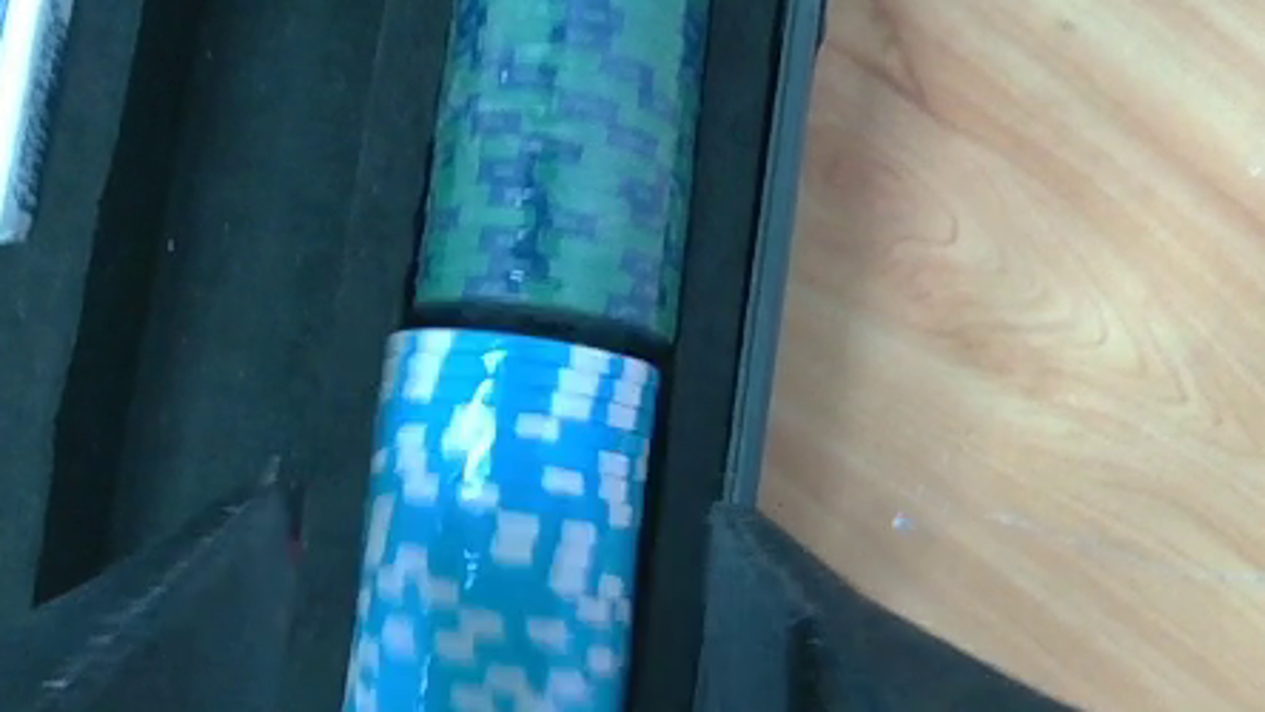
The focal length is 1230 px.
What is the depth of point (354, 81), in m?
0.215
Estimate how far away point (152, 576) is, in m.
0.112
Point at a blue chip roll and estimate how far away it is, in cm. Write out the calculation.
Position in the image: (514, 417)
Edges: (363, 582), (631, 615)
Size in the image = √((631 - 363)² + (615 - 582)²) = 270 px
Actual size ≈ 3.8 cm
Depth = focal length · actual size / size in the image = 1230 · 3.8 / 270 = 17.3 cm
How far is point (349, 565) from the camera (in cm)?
18.3
